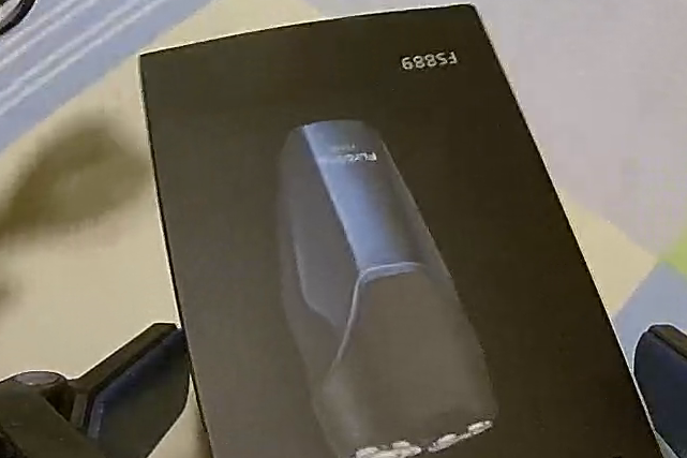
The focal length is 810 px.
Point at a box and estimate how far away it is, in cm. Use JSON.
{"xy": [412, 378], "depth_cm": 11.3}
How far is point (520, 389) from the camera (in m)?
0.114
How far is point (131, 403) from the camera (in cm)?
10.1
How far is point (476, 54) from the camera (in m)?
0.148
